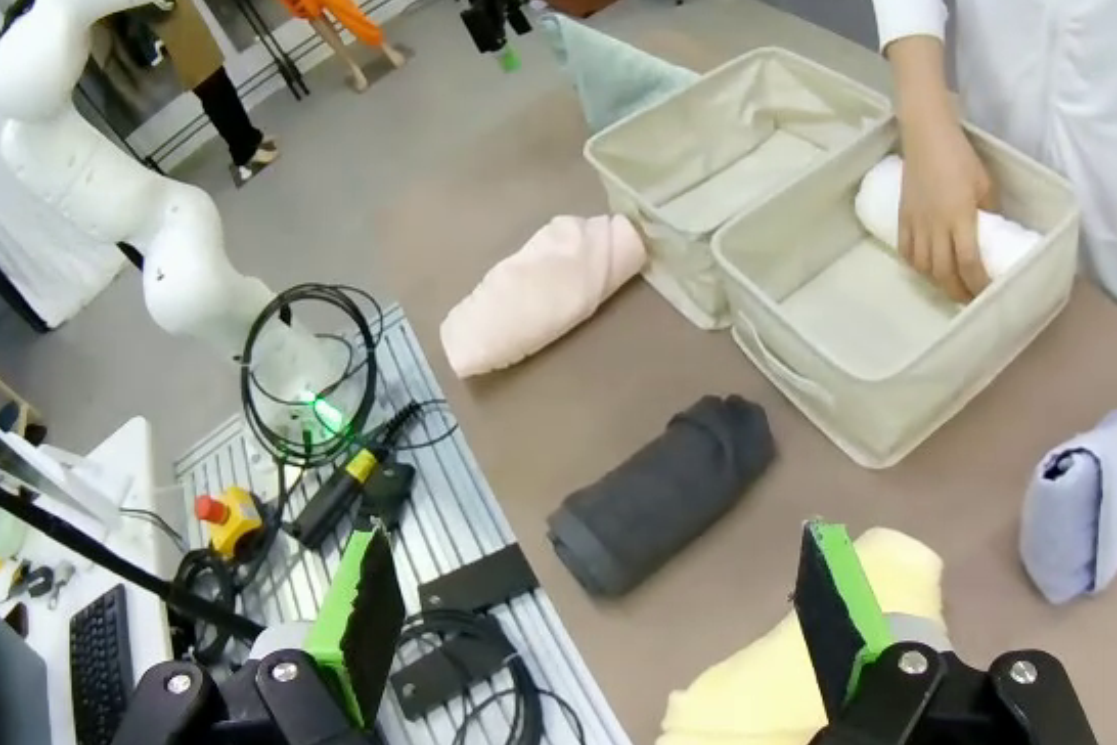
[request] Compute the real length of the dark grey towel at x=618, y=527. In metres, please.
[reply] 0.209 metres.
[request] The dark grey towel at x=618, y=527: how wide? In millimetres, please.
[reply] 85 millimetres.
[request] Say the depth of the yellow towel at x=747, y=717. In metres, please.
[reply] 0.444 metres.
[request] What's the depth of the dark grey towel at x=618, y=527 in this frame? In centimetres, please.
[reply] 57.1 centimetres.
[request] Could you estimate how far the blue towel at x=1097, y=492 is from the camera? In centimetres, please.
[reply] 38.2 centimetres.
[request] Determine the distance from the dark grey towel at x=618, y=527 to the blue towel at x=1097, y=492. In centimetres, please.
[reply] 35.6 centimetres.
